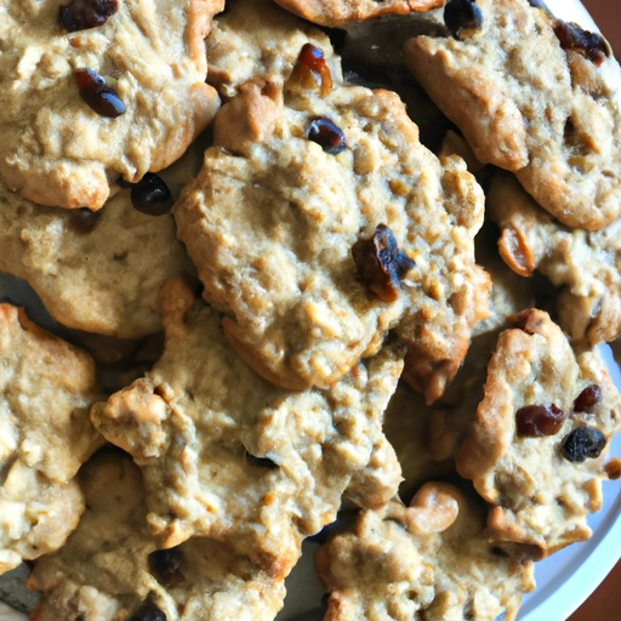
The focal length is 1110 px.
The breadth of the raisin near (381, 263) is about 1 cm.
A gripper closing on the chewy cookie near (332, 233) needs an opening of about 6 cm.
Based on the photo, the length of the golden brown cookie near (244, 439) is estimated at 6 cm.
